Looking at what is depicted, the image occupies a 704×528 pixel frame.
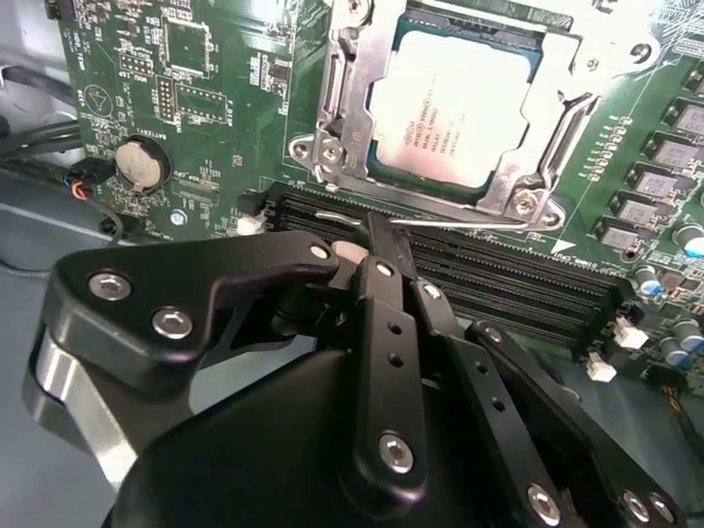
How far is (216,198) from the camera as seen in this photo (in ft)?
0.614

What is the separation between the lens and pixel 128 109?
6.78 inches

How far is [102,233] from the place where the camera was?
0.200 metres

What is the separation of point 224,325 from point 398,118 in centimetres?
8.9

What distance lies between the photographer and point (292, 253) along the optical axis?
10.3 cm

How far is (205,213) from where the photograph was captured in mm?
193

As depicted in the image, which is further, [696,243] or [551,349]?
[551,349]

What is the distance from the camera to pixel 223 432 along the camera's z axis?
6.3 centimetres

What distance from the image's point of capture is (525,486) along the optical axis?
68 millimetres

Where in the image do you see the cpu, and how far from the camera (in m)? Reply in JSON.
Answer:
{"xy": [458, 105], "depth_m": 0.135}

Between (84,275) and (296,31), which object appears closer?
(84,275)

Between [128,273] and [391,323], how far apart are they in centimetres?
5.2

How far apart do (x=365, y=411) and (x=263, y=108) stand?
126 mm

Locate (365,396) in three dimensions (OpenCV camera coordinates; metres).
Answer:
(0.003, 0.022, 0.071)

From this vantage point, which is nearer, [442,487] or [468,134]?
[442,487]

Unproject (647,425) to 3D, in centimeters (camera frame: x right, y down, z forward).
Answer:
(12.0, 6.6, 17.4)

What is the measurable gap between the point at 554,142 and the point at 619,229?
0.040 metres

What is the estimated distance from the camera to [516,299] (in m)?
0.179
